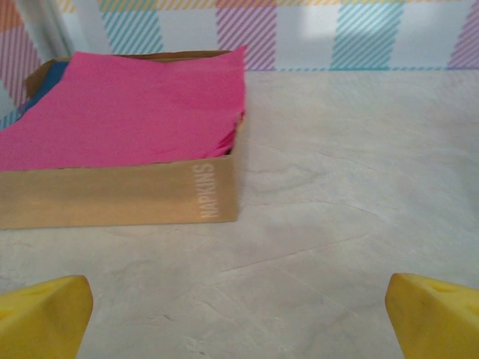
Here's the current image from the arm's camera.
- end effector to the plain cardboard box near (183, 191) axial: 99 millimetres.
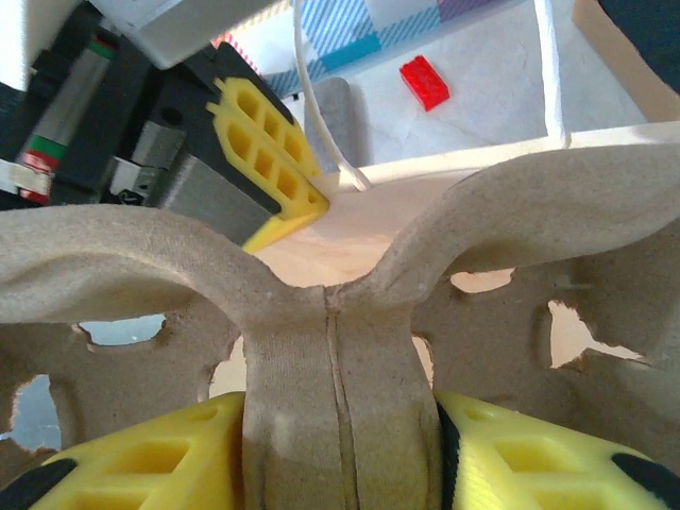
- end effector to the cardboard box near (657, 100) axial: 327 millimetres.
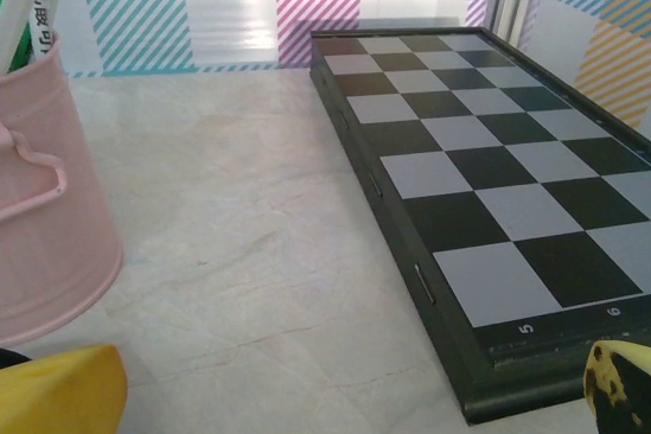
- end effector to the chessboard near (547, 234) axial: 122 millimetres.
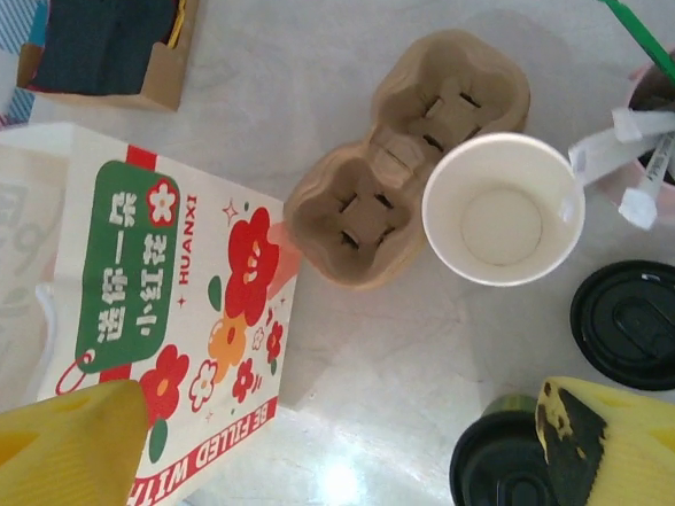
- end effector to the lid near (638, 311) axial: 201 millimetres.
